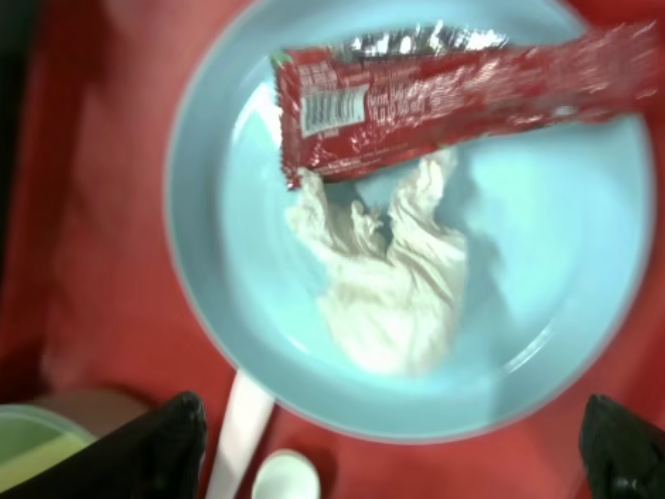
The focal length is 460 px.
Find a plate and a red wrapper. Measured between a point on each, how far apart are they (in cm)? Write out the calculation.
Plate: at (548, 198), depth ≈ 17.6 cm
Red wrapper: at (375, 112), depth ≈ 16.6 cm
Gap across the image ≈ 7.2 cm
Depth gap = 17.6 − 16.6 = 1.0 cm
Distance = √(gap across the image² + depth gap²) = √(7.2² + 1.0²) = 7.3 cm
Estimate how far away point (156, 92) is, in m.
0.206
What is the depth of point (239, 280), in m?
0.209
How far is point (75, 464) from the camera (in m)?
0.063
